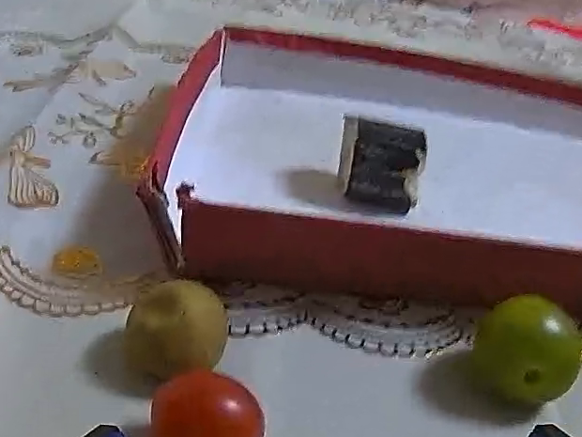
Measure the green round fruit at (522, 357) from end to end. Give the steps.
Real size ~ 3.4 cm
Edges: (497, 400), (555, 304)
Size in pixels = sqrt((555 - 497)**2 + (400 - 304)**2) = 112 px
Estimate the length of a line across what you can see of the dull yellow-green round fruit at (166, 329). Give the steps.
Real size ~ 3.1 cm
Edges: (122, 341), (227, 315)
Size in pixels = sqrt((227 - 122)**2 + (341 - 315)**2) = 108 px
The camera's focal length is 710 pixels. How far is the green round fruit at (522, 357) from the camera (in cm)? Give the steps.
Depth = focal length * real size / size in pixels = 710 * 3.4 / 112 = 21.6 cm
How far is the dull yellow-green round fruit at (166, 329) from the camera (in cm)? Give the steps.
Depth = focal length * real size / size in pixels = 710 * 3.1 / 108 = 20.4 cm
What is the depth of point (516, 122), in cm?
41.1
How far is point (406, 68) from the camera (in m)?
0.393
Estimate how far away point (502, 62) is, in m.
0.561
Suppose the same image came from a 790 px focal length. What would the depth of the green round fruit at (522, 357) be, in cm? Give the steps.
Depth = focal length * real size / size in pixels = 790 * 3.4 / 112 = 24.0 cm
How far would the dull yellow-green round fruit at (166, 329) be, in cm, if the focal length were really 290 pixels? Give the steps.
Depth = focal length * real size / size in pixels = 290 * 3.1 / 108 = 8.3 cm
